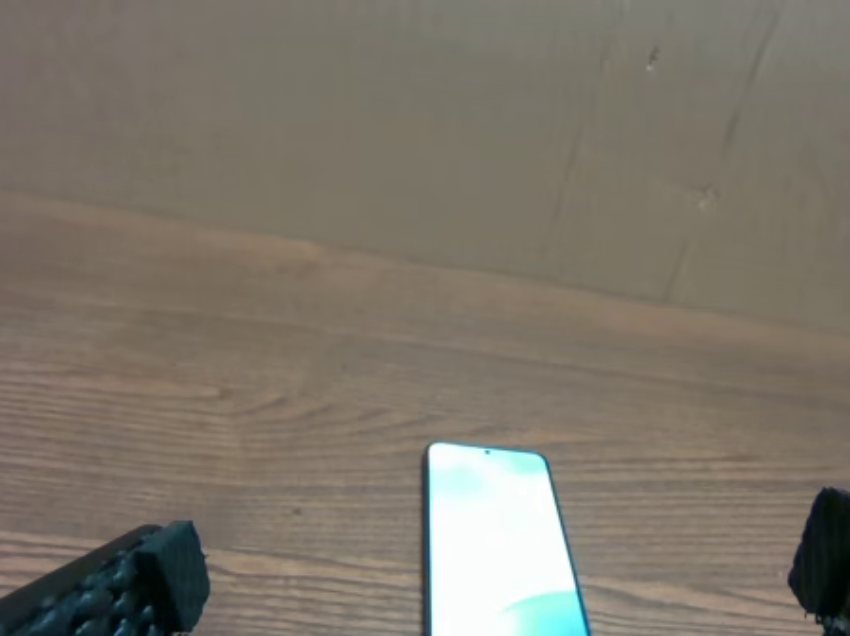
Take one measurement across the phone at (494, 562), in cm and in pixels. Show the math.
Real span ≈ 7.4 cm
Edge pixels: (425, 562), (570, 562)
Span in pixels = 570 − 425 = 145 px
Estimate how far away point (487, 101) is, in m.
0.544
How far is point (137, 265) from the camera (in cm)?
47.3
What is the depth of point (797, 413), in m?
0.509
